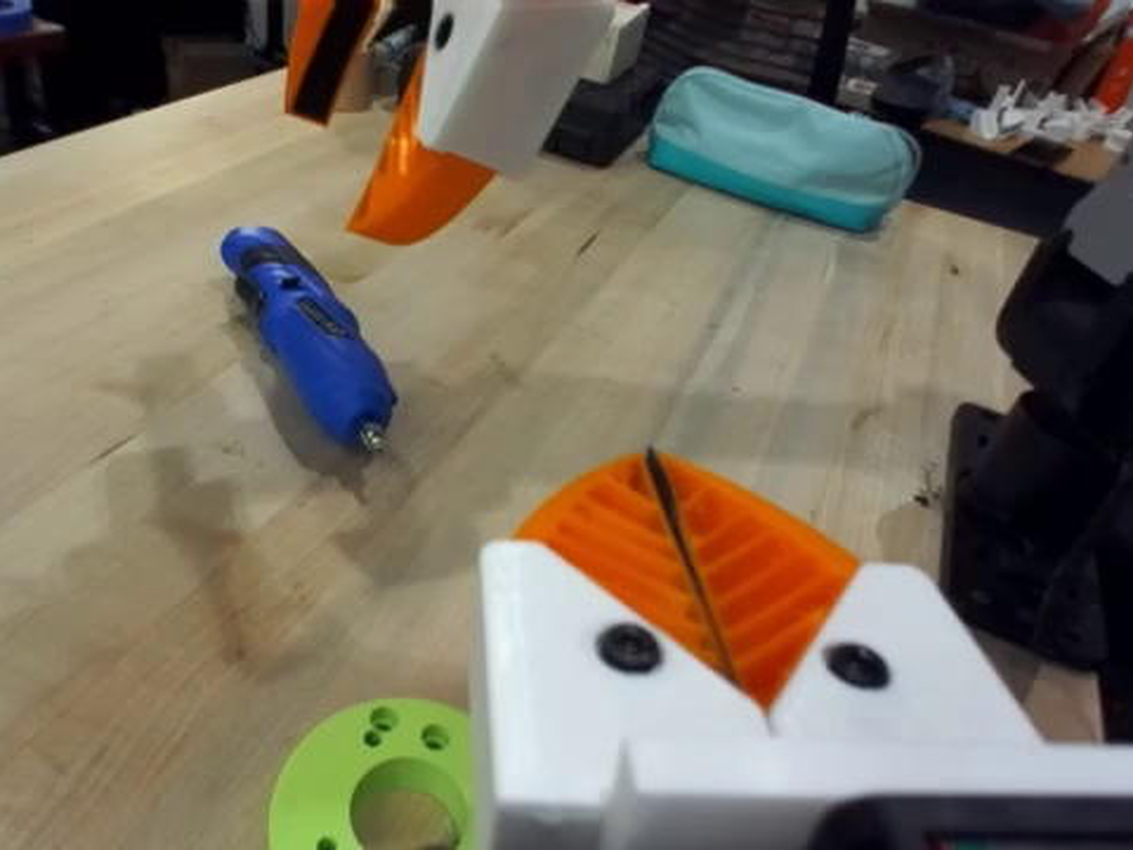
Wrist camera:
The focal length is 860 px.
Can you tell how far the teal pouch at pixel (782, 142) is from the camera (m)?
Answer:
About 0.779 m
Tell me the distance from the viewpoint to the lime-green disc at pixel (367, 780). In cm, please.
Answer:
About 29.3 cm
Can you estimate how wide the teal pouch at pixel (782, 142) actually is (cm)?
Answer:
About 10.2 cm
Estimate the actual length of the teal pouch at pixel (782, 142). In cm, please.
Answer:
About 23.6 cm
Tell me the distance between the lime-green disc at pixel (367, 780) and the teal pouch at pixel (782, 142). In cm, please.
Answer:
About 70.3 cm
